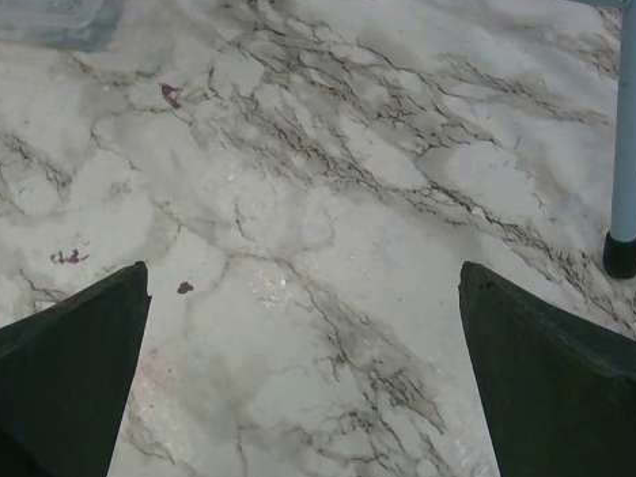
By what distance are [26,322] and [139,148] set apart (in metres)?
0.284

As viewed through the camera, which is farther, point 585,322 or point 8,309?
point 8,309

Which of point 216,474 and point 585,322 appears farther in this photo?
point 216,474

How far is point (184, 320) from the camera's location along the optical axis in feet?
1.064

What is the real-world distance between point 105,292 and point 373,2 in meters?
0.347

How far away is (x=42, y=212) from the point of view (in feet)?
1.177

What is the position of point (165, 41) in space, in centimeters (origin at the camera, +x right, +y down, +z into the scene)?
(-11.8, -15.2, 40.1)

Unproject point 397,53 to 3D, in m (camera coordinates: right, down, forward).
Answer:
(0.058, -0.134, 0.378)

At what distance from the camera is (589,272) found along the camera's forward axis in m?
0.312

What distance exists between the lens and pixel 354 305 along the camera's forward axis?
31.8 cm

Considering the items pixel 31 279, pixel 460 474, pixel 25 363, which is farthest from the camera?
pixel 31 279

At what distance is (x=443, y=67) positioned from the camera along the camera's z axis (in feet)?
1.215

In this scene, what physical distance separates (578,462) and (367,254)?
24.8cm

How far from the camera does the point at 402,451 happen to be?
0.288 m

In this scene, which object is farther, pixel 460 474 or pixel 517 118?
pixel 517 118

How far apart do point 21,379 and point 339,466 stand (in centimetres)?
23.0

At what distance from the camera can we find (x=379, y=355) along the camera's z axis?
12.08 inches

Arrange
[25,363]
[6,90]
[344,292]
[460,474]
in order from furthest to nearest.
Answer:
[6,90] > [344,292] > [460,474] > [25,363]

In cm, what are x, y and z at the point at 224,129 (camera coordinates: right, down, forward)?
(-6.5, -7.6, 36.9)

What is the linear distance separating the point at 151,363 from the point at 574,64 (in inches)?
13.42

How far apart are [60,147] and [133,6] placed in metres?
0.133

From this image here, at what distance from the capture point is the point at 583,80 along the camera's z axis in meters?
0.357

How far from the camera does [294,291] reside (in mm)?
324
